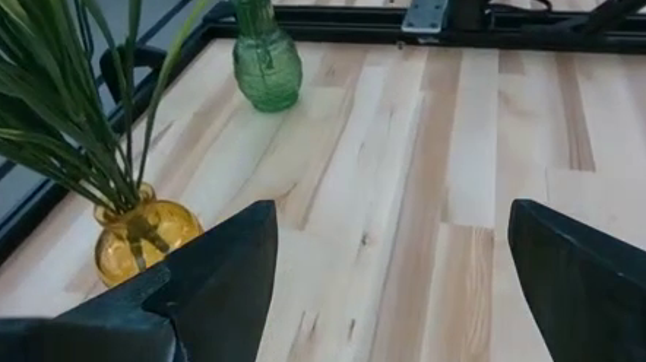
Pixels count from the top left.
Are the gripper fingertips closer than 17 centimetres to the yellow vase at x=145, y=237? no
